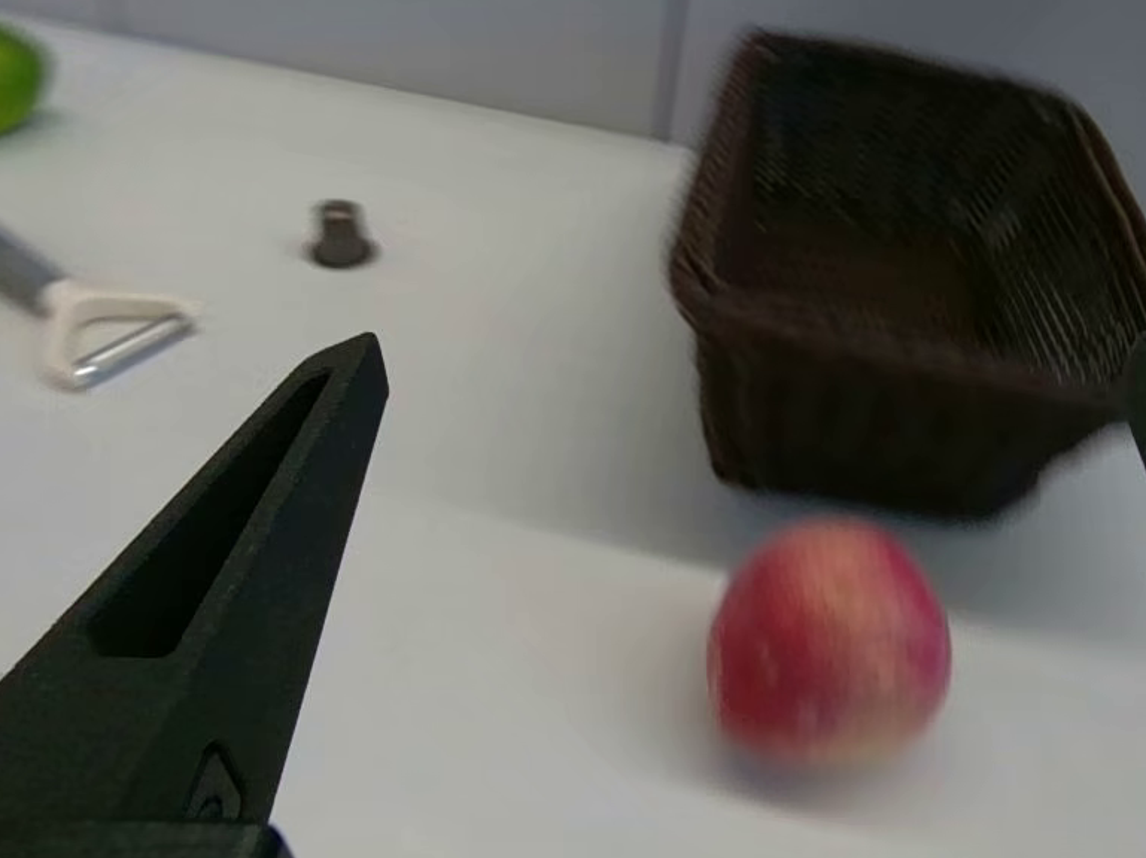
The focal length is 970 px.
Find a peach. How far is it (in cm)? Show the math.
Pixel: (860, 693)
Edges: (828, 519), (828, 766)
Size in pixels = 766 - 519 = 247 px
Real size ≈ 7.7 cm
Depth = focal length × real size / size in pixels = 970 × 7.7 / 247 = 30.2 cm
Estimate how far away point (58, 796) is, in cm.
6.7
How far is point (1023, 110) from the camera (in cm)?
52.0
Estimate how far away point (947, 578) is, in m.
0.393
